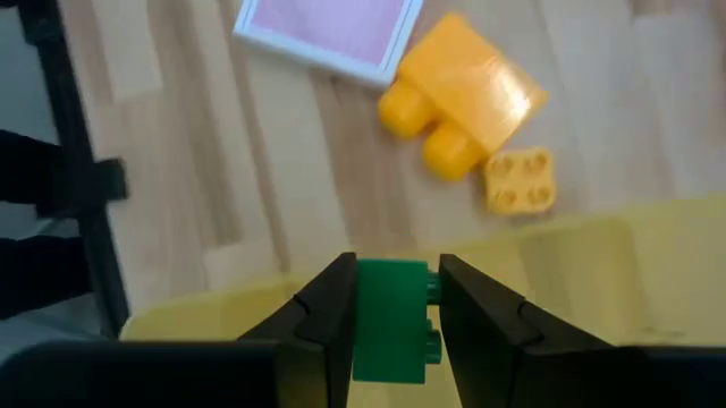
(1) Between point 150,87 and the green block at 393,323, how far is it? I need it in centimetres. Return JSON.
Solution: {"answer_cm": 21.2}
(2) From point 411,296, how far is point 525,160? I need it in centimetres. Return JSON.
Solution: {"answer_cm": 11.5}
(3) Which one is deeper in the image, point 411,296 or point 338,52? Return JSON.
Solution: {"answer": "point 338,52"}
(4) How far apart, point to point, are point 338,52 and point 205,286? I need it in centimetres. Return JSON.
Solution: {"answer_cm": 15.3}
